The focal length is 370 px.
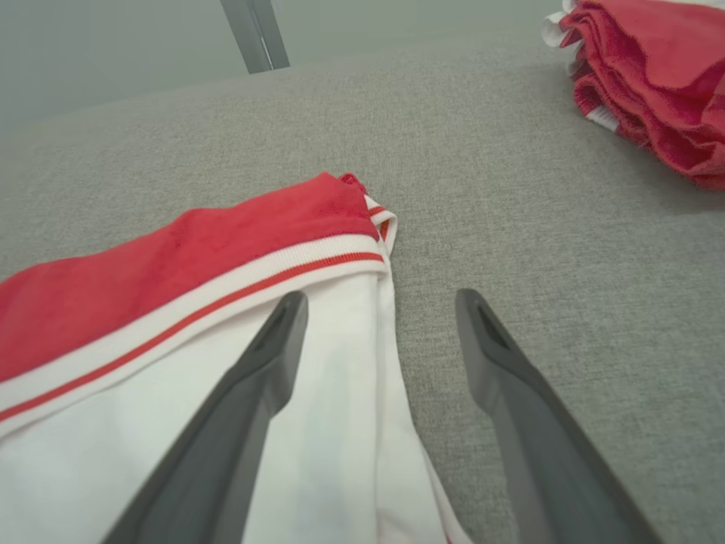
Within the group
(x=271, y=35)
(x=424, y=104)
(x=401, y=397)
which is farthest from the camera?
(x=271, y=35)

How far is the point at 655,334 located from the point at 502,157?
109 millimetres

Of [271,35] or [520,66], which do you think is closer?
[520,66]

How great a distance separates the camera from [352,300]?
141 millimetres

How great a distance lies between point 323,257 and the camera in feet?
0.467

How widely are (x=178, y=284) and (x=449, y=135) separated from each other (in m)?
0.162

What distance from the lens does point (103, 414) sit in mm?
132

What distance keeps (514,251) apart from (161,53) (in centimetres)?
70.5

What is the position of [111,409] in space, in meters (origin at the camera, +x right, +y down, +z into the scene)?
(-0.089, 0.049, 0.133)

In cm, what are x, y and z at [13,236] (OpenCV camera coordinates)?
(-21.3, -2.2, 22.5)

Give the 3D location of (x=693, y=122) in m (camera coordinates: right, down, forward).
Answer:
(0.129, -0.058, 0.139)

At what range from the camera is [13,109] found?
0.693m

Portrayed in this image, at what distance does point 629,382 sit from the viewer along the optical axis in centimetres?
12.2

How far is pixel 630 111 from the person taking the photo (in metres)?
0.166

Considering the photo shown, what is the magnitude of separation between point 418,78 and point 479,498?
0.262 meters

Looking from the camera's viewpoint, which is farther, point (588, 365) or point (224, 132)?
point (224, 132)

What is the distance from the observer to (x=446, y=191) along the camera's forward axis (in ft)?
0.607

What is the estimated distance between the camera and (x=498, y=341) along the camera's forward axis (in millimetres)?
88

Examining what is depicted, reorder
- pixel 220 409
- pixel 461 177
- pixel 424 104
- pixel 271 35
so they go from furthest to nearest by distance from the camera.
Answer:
1. pixel 271 35
2. pixel 424 104
3. pixel 461 177
4. pixel 220 409

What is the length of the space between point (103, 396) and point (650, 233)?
226 mm

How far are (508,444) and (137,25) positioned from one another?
0.767m

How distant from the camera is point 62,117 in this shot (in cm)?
35.8

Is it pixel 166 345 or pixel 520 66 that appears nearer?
pixel 166 345
